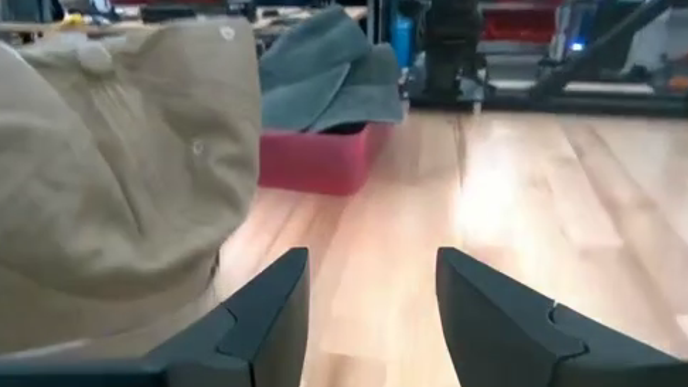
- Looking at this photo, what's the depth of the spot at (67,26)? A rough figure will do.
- 241 centimeters
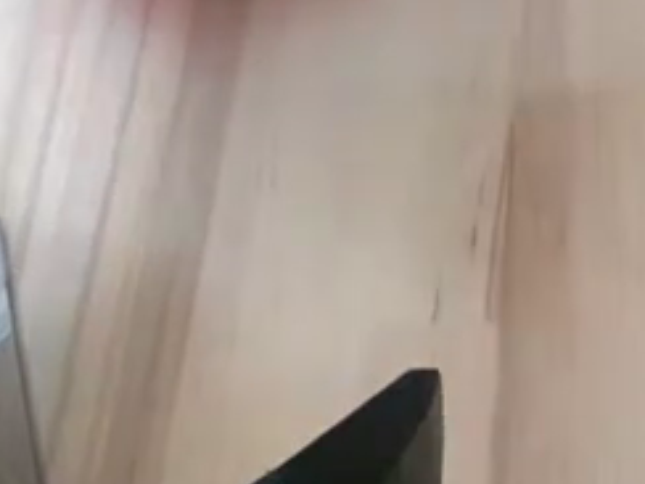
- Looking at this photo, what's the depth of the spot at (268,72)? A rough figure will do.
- 33 centimeters
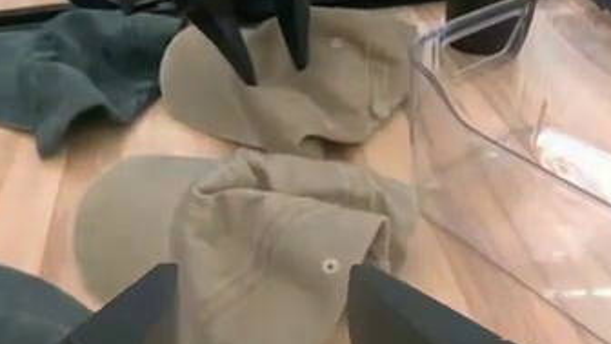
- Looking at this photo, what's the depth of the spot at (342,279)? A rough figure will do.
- 27 centimeters
